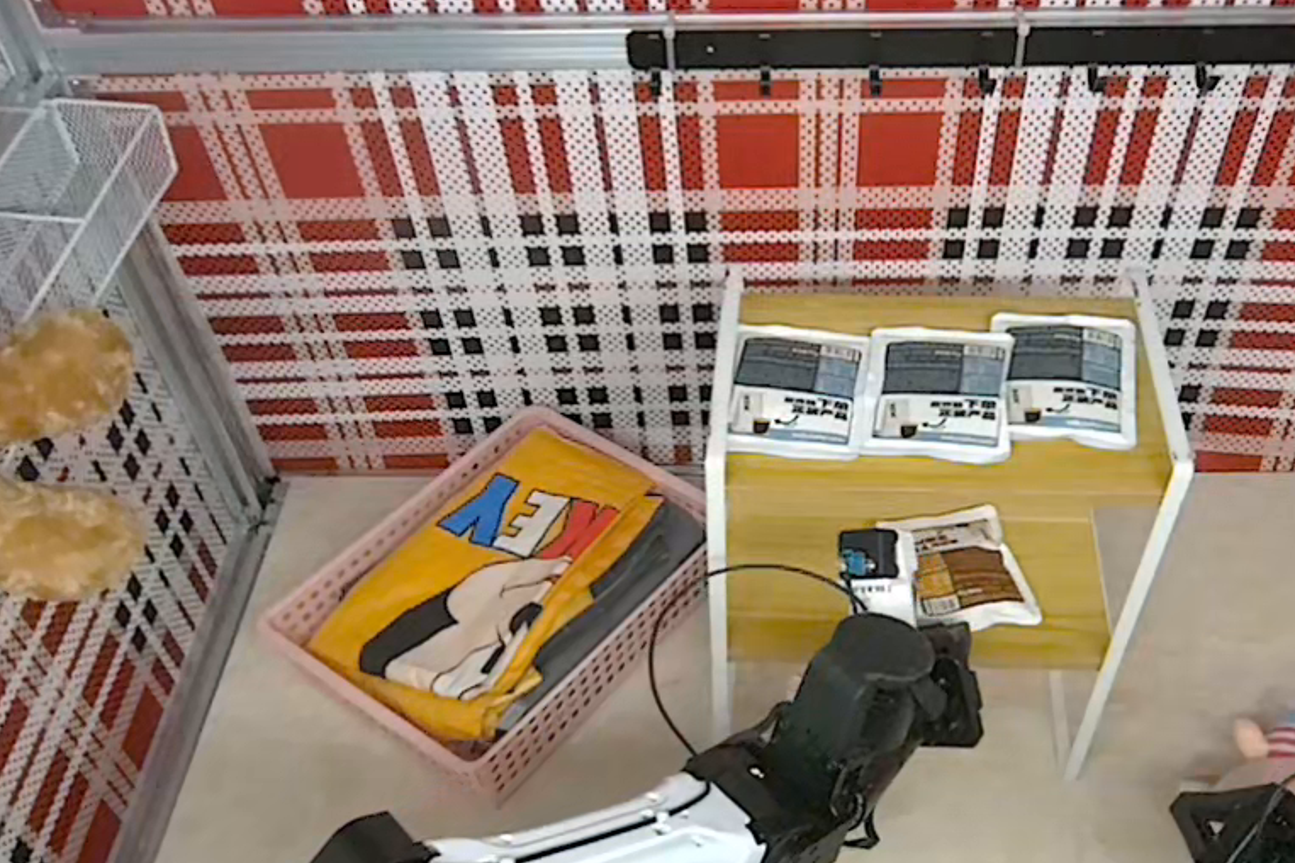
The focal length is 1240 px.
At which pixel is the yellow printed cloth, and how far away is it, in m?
(448, 629), 1.032 m
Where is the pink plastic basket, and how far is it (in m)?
(289, 636), 1.034 m
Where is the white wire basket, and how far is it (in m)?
(43, 216), 0.789 m
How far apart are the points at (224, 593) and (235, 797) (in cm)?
27.6
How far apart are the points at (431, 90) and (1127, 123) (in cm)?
55.1
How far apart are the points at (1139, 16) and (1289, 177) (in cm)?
21.2
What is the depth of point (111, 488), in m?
1.045
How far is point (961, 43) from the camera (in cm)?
90.8
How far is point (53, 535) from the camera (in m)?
0.647
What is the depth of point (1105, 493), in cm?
77.4
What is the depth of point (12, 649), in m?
0.903
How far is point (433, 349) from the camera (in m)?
1.172
